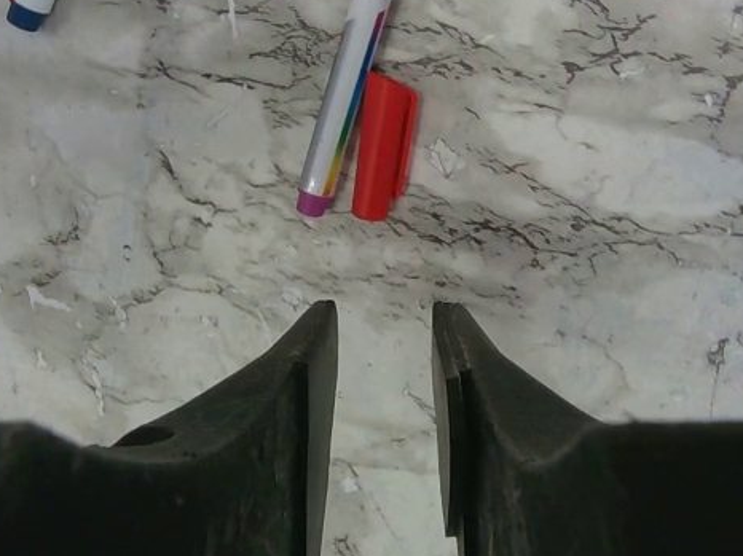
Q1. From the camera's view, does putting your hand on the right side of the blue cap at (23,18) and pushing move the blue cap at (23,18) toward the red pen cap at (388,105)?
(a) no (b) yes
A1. (a) no

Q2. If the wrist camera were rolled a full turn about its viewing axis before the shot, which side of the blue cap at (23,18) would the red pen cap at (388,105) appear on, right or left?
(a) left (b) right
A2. (b) right

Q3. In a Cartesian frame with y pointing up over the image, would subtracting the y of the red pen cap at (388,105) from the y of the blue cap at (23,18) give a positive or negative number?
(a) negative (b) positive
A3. (b) positive

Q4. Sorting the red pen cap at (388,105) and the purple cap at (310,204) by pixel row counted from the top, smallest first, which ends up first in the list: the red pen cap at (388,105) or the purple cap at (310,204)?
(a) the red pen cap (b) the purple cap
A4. (a) the red pen cap

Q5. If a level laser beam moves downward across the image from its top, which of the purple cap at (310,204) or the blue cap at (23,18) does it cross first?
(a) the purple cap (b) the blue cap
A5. (b) the blue cap

